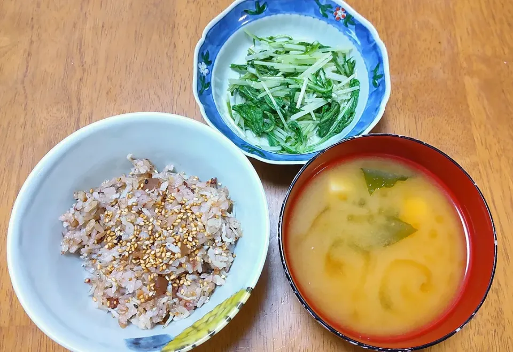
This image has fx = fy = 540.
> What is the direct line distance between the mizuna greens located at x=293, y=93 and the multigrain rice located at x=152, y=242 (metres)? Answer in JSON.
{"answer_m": 0.124}
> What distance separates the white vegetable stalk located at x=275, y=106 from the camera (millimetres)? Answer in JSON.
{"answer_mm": 319}
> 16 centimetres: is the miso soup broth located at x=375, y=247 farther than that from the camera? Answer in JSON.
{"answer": true}
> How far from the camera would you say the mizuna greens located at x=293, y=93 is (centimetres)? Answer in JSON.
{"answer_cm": 32.4}
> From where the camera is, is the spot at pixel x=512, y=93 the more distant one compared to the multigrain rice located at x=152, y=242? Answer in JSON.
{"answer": true}
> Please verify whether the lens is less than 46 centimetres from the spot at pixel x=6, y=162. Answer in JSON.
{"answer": true}
